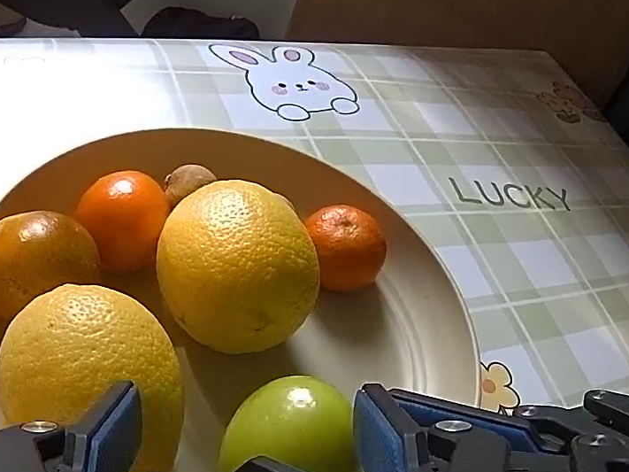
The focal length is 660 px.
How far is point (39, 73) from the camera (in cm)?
33.6
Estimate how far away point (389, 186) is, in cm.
33.7
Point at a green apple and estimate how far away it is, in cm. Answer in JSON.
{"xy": [294, 419], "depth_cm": 18.3}
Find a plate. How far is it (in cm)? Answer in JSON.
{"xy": [402, 331], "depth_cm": 26.3}
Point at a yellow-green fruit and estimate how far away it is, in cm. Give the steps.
Position in the image: (235, 263)
Edge pixels: (193, 193), (280, 342)
Span in pixels = sqrt((280 - 193)**2 + (342 - 193)**2) = 173 px
Actual span ~ 5.7 cm
Distance from the camera = focal length * actual span / span in pixels = 660 * 5.7 / 173 = 21.7 cm
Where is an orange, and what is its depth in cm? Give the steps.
Position in the image: (348, 239)
Edge pixels: (337, 205), (360, 288)
Span in pixels = sqrt((360 - 337)**2 + (288 - 205)**2) = 86 px
Actual span ~ 3.4 cm
Distance from the camera = focal length * actual span / span in pixels = 660 * 3.4 / 86 = 26.1 cm
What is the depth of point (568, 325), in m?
0.299
